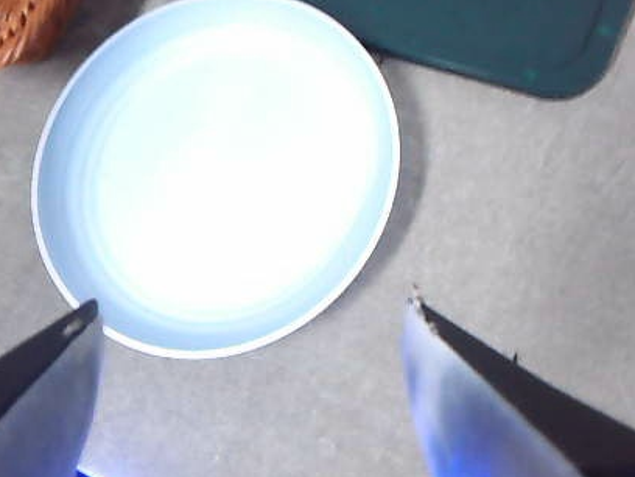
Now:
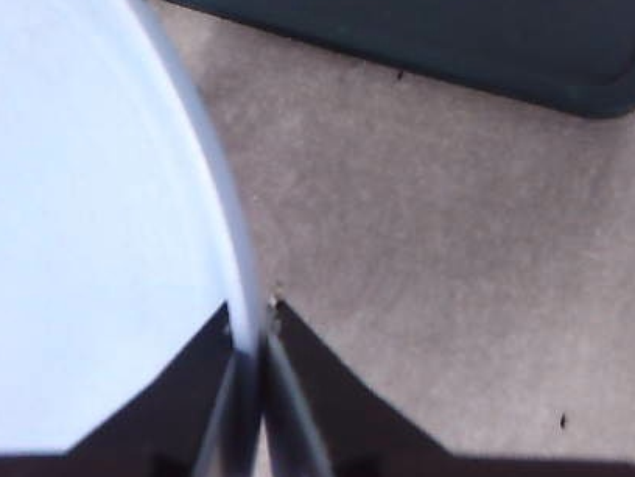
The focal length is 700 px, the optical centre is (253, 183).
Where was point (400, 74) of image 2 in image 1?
[381, 59]
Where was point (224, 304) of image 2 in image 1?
moved
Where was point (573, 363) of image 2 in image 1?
[526, 308]
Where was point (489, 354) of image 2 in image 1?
[452, 301]
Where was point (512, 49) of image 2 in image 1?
[480, 39]
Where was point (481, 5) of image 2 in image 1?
[454, 2]
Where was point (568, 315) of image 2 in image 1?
[522, 267]
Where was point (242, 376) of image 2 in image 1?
on the gripper
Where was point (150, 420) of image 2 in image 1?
on the gripper
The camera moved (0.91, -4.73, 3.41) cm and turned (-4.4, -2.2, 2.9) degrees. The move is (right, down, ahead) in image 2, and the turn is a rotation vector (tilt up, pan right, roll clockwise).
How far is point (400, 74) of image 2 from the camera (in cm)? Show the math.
Match in image 1: (381, 59)
Lens distortion: small
With the camera's turn undone = (381, 59) rotated by (4.4, 2.2, -2.9) degrees = (403, -6)
Disparity in y = -6 − 74 = -80 px
Pixels from centre = -6 − 183 = -189 px
Depth = (focal length × move down − pixels from centre × move ahead) / disparity = (700 × (-4.73) − (-189) × 3.41) / (-80) = (-3311 − (-644.49)) / (-80) = -2666.51 / (-80) = 33.3 cm
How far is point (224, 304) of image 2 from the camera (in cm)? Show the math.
Match in image 1: it moved, so can't triangulate
Depth by eye ≈ 12.7 cm
